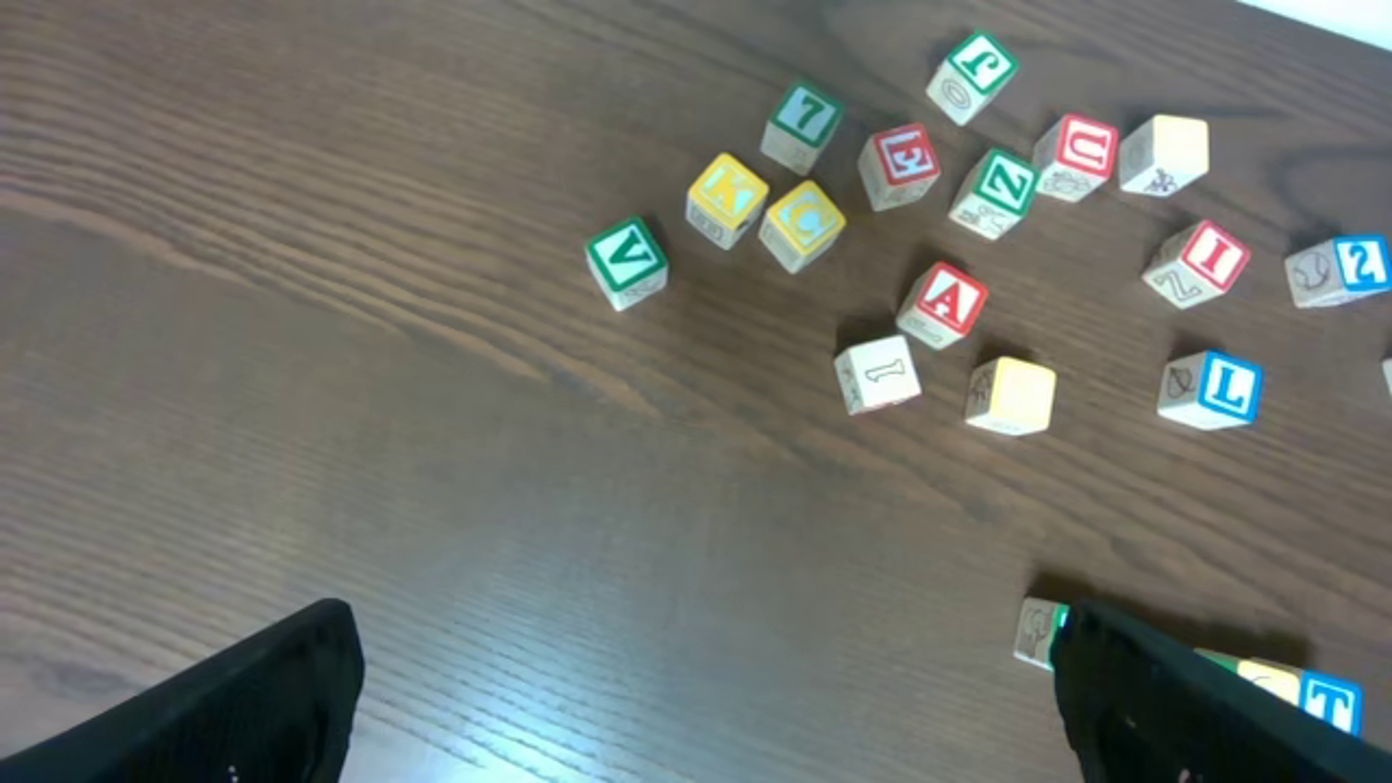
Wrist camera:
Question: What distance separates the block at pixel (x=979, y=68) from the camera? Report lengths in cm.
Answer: About 37.0 cm.

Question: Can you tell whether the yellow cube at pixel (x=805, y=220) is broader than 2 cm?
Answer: Yes.

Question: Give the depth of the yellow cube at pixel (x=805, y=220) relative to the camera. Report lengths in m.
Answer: Close to 0.349 m.

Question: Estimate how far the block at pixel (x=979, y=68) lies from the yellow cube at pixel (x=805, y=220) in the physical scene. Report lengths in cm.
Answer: approx 13.1 cm

